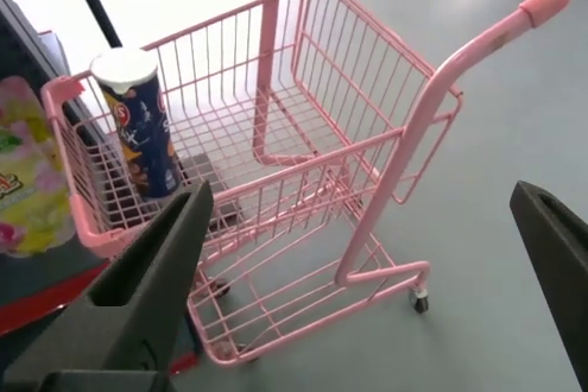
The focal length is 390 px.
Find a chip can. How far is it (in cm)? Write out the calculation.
Position in the image: (141, 124)
Edge pixels: (116, 131), (165, 112)
Span in pixels = sqrt((165 - 116)**2 + (131 - 112)**2) = 53 px
True span ~ 6.2 cm
Distance = focal length * true span / span in pixels = 390 * 6.2 / 53 = 45.6 cm
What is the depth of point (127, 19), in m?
2.028
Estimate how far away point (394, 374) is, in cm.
105.1
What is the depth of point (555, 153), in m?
1.505
